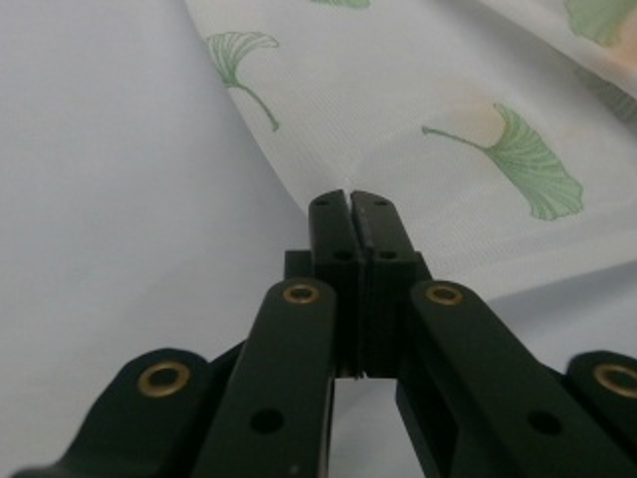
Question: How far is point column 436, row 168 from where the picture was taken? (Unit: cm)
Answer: 18.4 cm

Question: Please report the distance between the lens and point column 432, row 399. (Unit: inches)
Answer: 2.9 in

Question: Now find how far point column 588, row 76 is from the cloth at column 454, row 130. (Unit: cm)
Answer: 8.0 cm

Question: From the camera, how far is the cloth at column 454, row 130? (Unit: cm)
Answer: 19.4 cm

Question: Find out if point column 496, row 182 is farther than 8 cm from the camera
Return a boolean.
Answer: True

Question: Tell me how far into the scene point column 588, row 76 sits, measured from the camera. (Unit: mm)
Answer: 211 mm

